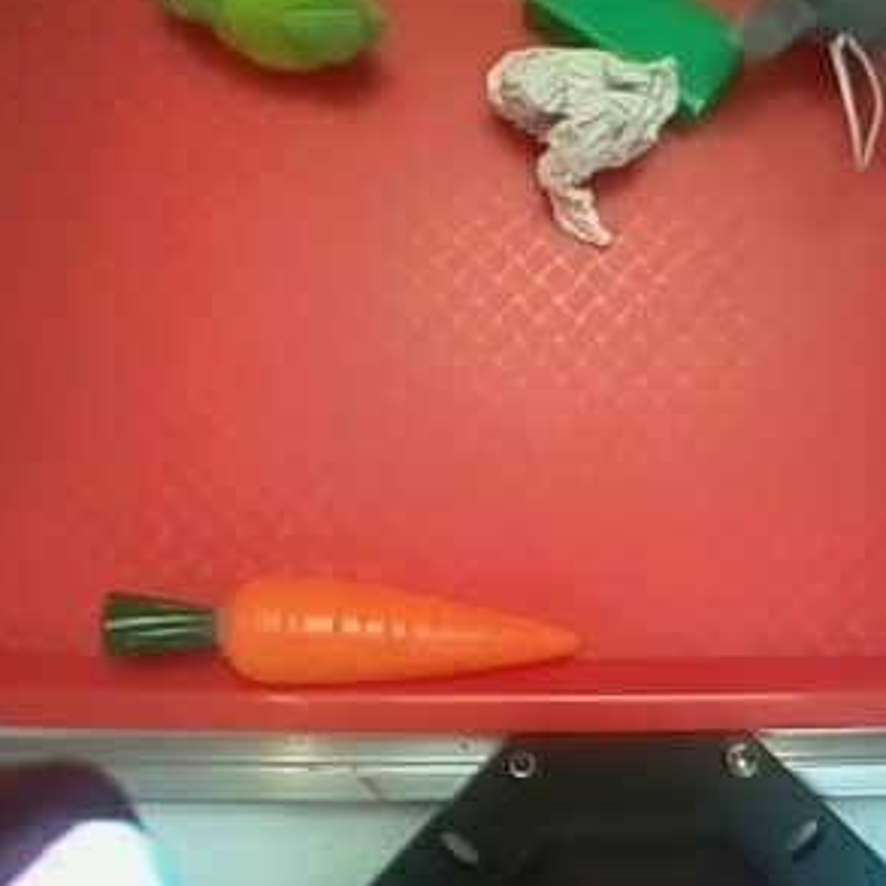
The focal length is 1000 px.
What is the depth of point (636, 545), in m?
0.282
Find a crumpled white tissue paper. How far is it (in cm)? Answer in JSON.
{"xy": [579, 116], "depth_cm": 25.5}
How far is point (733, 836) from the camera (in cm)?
26.2
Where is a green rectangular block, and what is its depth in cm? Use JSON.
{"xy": [642, 19], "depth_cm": 27.6}
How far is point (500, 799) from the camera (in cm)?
26.4
